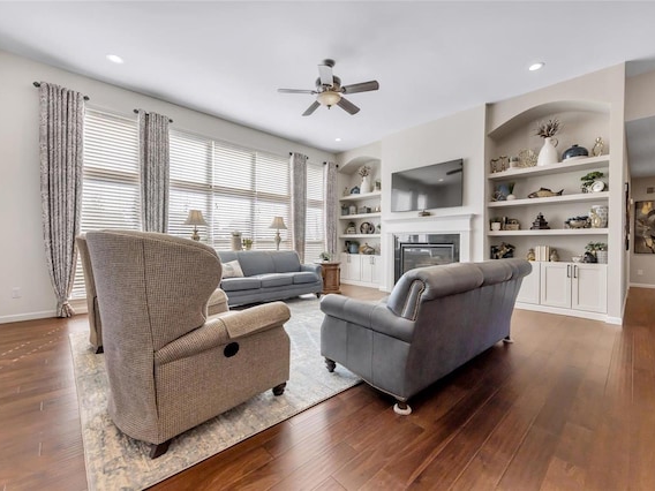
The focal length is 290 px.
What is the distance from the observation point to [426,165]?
18.2 ft

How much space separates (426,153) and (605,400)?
4592 millimetres

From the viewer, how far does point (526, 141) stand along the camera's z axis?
4.88 meters

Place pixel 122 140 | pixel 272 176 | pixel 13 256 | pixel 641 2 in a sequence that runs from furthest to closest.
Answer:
1. pixel 272 176
2. pixel 122 140
3. pixel 13 256
4. pixel 641 2

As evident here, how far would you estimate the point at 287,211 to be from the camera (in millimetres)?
6532

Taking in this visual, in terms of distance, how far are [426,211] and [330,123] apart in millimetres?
2489

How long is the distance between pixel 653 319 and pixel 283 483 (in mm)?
5360

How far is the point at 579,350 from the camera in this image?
2.77 meters

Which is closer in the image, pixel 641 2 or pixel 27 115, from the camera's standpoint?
pixel 641 2

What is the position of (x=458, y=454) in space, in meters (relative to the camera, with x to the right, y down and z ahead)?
(0.64, 1.02, 1.41)

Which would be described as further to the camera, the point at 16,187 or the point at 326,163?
the point at 326,163

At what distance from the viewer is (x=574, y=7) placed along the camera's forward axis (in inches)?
108

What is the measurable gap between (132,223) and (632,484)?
553 cm

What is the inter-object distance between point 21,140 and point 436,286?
5158mm

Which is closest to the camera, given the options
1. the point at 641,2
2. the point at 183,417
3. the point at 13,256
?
the point at 183,417

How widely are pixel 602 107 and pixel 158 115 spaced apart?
644 centimetres

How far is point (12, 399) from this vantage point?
6.11 ft

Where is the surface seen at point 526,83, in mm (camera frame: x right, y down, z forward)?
(2819, -2293, 4109)

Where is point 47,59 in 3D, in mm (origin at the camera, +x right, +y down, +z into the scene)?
(-3529, -2349, 3641)

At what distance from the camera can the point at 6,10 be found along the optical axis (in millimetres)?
2855

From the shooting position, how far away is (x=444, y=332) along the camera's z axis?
1.91m

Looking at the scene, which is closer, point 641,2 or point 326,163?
point 641,2

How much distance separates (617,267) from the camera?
372 centimetres
